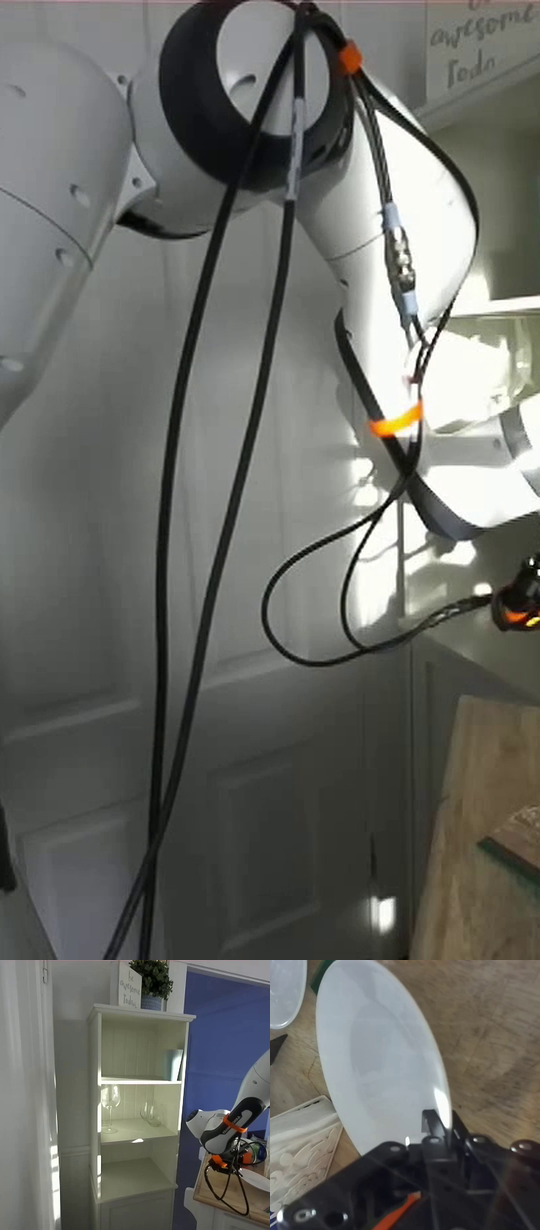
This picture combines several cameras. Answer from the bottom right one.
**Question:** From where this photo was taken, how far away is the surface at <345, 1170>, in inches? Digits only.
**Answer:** 4.2

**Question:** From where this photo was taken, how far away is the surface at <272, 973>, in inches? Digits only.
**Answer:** 11.0

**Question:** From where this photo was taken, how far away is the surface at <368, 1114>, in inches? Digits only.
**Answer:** 9.7

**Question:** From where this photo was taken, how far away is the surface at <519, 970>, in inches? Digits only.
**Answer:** 5.7

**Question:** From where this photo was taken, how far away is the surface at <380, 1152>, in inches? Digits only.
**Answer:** 4.6

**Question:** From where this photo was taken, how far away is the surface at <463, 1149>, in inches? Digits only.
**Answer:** 5.2

